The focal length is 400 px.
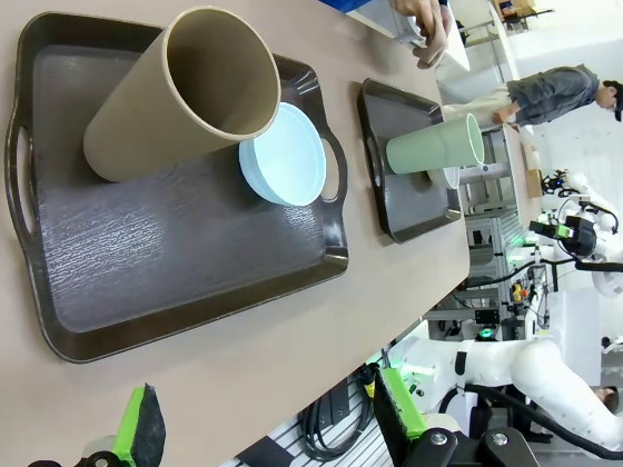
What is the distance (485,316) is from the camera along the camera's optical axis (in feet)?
7.405

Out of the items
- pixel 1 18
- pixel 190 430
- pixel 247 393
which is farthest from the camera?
pixel 247 393

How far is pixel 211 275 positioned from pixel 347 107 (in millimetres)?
379

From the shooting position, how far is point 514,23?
128.18 inches

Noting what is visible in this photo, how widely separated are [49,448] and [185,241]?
22.5cm

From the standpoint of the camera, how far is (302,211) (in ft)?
1.664

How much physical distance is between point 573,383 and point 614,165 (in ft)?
13.061

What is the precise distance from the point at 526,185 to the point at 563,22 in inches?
88.27

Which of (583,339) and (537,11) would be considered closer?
(583,339)

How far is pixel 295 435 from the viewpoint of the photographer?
65.7 centimetres

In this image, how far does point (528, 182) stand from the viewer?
7.159 feet

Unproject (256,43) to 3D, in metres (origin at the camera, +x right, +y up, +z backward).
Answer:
(-0.035, 0.123, -0.241)

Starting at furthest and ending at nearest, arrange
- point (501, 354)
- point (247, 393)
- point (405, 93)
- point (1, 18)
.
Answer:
1. point (501, 354)
2. point (405, 93)
3. point (247, 393)
4. point (1, 18)

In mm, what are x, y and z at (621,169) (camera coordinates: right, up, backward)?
(3300, 714, -3376)

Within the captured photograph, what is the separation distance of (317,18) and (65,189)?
497 mm

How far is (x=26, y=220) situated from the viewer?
0.251 m

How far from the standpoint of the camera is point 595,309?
6.259 ft

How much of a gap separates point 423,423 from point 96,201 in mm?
297

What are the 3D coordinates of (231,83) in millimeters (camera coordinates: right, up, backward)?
(-55, 105, -267)

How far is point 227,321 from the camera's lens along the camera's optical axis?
15.80 inches

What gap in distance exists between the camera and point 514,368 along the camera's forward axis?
0.763m

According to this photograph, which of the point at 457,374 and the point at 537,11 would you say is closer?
the point at 457,374

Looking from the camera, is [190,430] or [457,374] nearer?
[190,430]
